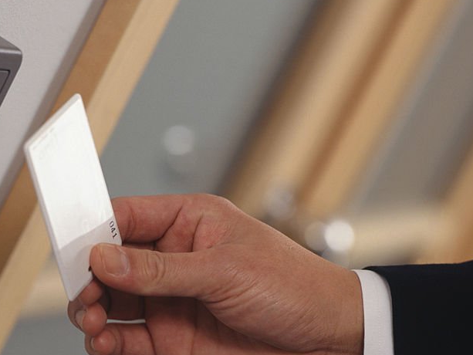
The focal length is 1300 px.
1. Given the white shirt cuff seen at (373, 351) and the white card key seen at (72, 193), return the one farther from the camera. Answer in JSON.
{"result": "white shirt cuff"}
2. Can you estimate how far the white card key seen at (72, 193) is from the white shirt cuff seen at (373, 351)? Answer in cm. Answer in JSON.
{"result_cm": 25.0}
